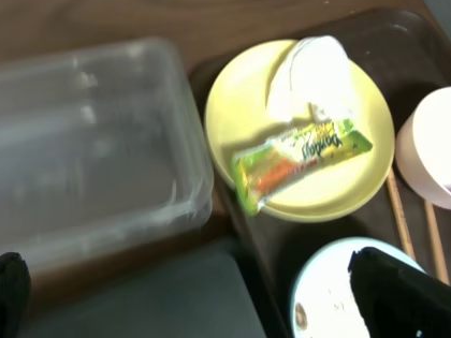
I need the approach-axis distance from the fingertips to the yellow plate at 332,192. Give it in centimeters. Answer: Around 21.1 cm
How far in front of the tool tip does the chopstick at 437,250 sit along the gripper's pointing direction, ignoring sideways offset, in centimeters? Answer: Around 17.5 cm
Is the yellow plate rightward of where the gripper currently is? Answer: Yes
State whether the chopstick at 437,250 appears left or right of the gripper. Answer: Right
